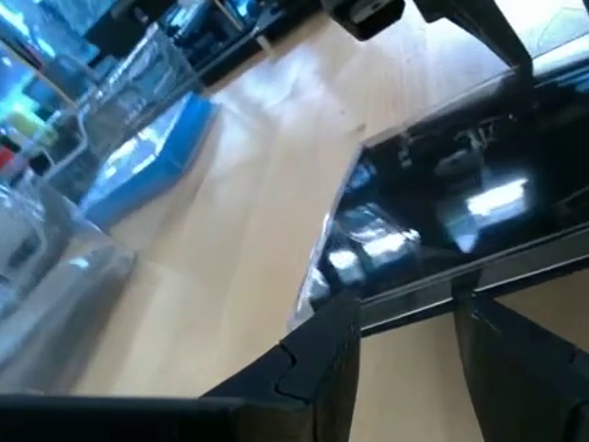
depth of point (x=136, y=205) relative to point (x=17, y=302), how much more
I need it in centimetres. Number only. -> 18.0
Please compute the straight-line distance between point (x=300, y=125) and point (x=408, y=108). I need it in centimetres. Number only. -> 11.5
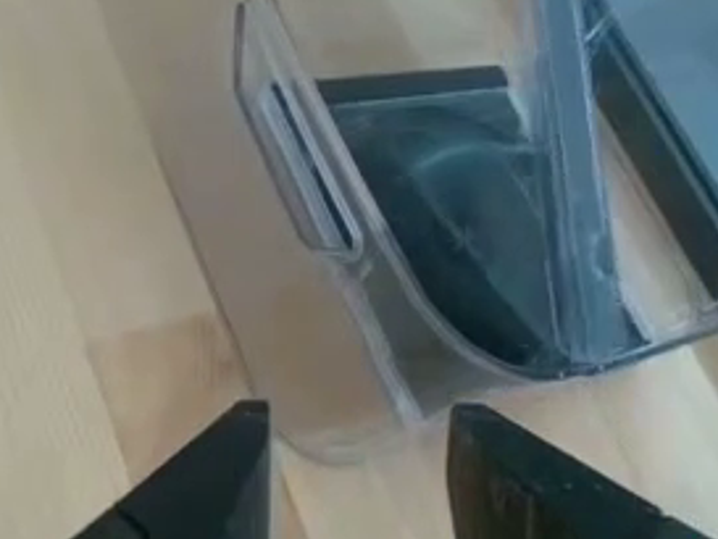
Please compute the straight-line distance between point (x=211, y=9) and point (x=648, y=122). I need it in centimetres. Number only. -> 23.0
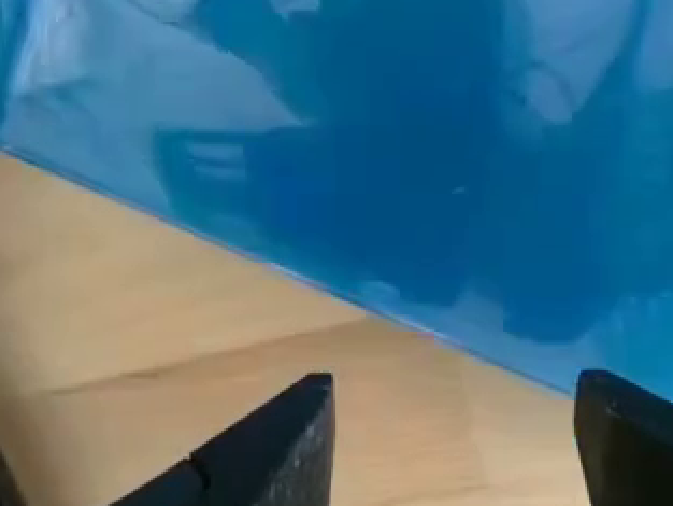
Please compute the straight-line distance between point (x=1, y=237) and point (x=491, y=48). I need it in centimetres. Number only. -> 10.8
